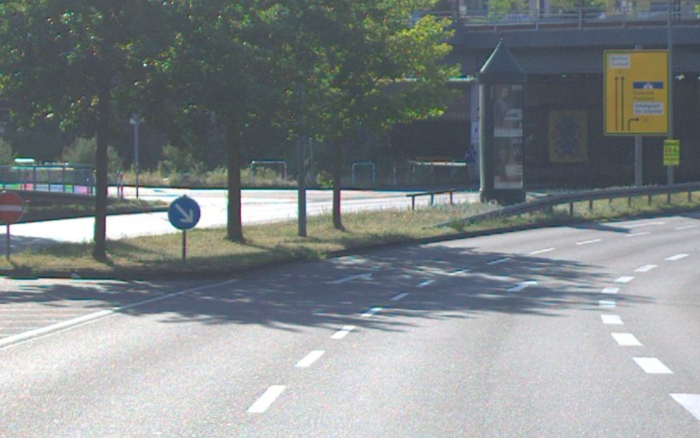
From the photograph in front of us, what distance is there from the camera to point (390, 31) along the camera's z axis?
212 feet

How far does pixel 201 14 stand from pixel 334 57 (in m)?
12.7

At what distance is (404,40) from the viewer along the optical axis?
65.3 meters

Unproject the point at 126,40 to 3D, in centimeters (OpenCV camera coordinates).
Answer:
(-391, -309, 5117)

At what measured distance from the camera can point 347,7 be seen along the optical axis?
6475cm

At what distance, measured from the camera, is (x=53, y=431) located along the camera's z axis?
19138mm

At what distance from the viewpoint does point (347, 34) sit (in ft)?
211

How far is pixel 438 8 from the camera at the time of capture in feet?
248

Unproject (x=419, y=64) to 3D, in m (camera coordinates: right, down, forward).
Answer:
(1.77, -3.93, 74.65)

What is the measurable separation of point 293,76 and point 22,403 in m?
41.3

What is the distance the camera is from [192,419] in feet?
66.3

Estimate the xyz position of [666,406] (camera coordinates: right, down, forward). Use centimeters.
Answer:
(243, 143, 2235)

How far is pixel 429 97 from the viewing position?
245 ft

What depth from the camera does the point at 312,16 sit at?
61.6 metres

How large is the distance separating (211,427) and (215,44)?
32993 mm
